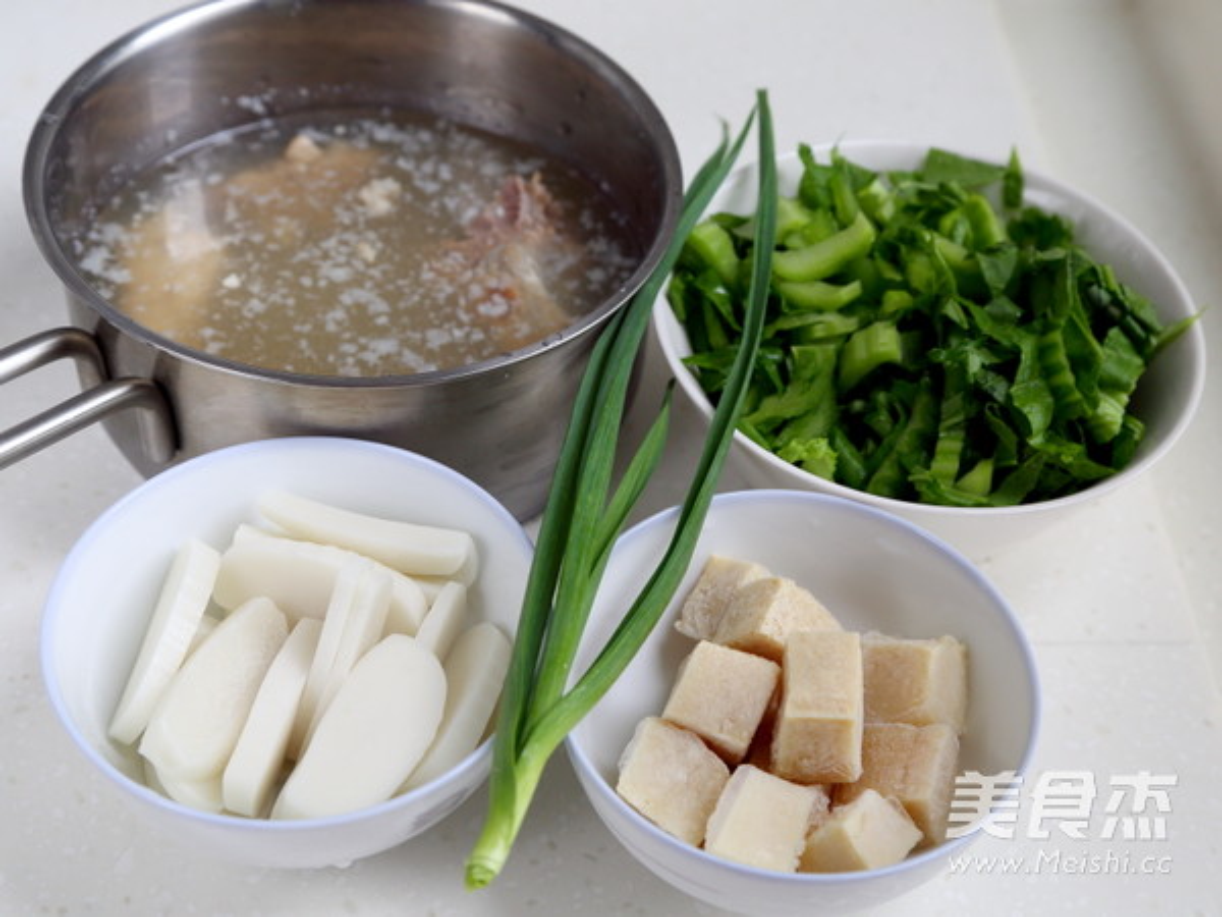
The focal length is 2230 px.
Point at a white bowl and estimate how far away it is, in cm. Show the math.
Location: (1102, 243)
Edges: (662, 349), (1204, 365)
Apparent size = √((1204 - 662)² + (365 - 349)²) = 542 px
Real size ≈ 15.1 cm
Depth = focal length · real size / apparent size = 2230 · 15.1 / 542 = 62.1 cm
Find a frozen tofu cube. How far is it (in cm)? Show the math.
Location: (819, 708)
Edges: (813, 781), (825, 630)
Apparent size = √((825 - 813)² + (781 - 630)²) = 151 px
Real size ≈ 3.5 cm
Depth = focal length · real size / apparent size = 2230 · 3.5 / 151 = 51.7 cm
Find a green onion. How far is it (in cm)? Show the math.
Location: (601, 520)
Edges: (473, 887), (766, 98)
Apparent size = √((766 - 473)² + (887 - 98)²) = 842 px
Real size ≈ 19.9 cm
Depth = focal length · real size / apparent size = 2230 · 19.9 / 842 = 52.7 cm
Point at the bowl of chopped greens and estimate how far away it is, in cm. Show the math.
Location: (939, 339)
Edges: (671, 282), (1200, 392)
Apparent size = √((1200 - 671)² + (392 - 282)²) = 540 px
Real size ≈ 15.0 cm
Depth = focal length · real size / apparent size = 2230 · 15.0 / 540 = 61.9 cm
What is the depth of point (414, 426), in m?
0.561
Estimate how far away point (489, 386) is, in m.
0.557
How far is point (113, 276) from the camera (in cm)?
63.7
